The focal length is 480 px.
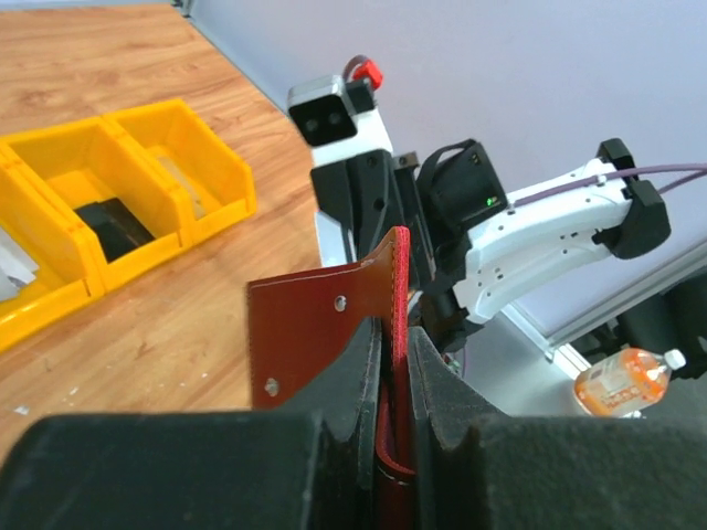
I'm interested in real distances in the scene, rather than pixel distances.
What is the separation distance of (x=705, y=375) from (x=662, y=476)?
163.05 inches

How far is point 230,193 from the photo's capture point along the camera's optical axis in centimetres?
69.6

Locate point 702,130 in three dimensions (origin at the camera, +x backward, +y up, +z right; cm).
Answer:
(-66.9, 20.4, 52.7)

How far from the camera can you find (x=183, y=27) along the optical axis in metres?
0.912

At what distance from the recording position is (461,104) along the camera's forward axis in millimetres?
834

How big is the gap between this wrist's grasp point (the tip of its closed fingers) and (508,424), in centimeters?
11.6

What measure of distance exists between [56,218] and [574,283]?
812 millimetres

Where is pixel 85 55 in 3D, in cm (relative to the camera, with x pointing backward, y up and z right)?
(-74.6, 31.1, -39.5)

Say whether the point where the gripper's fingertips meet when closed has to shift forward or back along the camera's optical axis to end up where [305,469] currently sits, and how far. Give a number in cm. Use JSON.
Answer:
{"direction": "back", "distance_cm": 11.2}

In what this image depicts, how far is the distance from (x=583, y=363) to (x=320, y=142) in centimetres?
86.6

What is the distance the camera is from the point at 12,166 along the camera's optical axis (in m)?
0.500

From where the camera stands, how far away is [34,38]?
714mm

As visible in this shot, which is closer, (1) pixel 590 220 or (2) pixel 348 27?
(1) pixel 590 220

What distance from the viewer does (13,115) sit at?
0.626 meters

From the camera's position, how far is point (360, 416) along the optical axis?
0.079 meters

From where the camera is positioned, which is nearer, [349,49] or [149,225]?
[149,225]

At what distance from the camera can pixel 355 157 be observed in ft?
1.089

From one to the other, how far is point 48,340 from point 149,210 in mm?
187

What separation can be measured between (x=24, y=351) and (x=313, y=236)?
1.335 ft

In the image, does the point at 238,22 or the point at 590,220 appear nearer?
the point at 590,220

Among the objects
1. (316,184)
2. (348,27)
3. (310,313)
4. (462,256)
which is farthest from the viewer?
(348,27)

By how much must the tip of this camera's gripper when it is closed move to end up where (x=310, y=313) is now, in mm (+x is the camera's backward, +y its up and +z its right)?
(-25, 3, -29)

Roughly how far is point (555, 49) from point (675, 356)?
56.2 cm

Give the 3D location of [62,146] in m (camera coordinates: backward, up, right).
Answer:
(-0.573, 0.135, -0.329)

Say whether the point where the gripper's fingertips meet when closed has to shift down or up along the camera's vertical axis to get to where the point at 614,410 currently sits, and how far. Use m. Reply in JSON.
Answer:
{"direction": "down", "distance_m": 0.253}

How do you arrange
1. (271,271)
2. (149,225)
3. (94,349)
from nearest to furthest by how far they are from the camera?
(94,349) → (149,225) → (271,271)

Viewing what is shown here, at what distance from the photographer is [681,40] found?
632 mm
